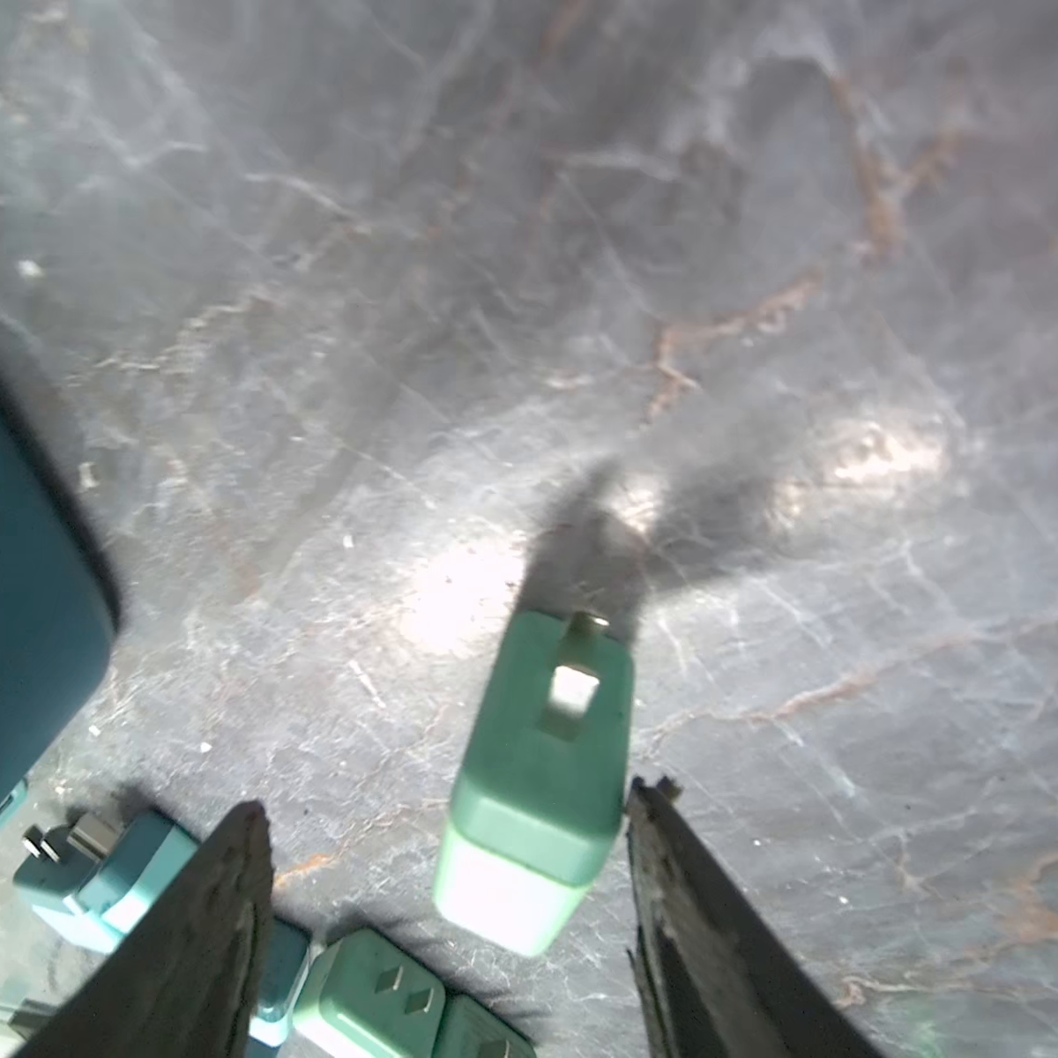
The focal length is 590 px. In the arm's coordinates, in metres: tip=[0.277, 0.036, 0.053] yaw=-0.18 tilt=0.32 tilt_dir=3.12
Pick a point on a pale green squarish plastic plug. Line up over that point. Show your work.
Pale green squarish plastic plug: at (540, 780)
Going straight down, the gripper lands at: (458, 827)
Error right in the image ≈ 0.012 m
Error up in the image ≈ 0.009 m
Image right, in the arm's axes = (cos(yaw), sin(yaw)) = (cos(-0.18), sin(-0.18)) = (0.984, -0.179)
Image up, in the arm's axes = (-sin(yaw), cos(yaw)) = (0.179, 0.984)
Move = error right · image right + error up · image up = 0.012 · (0.984, -0.179) + 0.009 · (0.179, 0.984) = (0.013, 0.007) m
Target = tip + move = (0.277, 0.036) + (0.013, 0.007) = (0.290, 0.043) m
Distance to move = √(0.013² + 0.007²) = 0.015 m
Lined up already (within 0.02 m)? 0.015 < 0.02, so yes
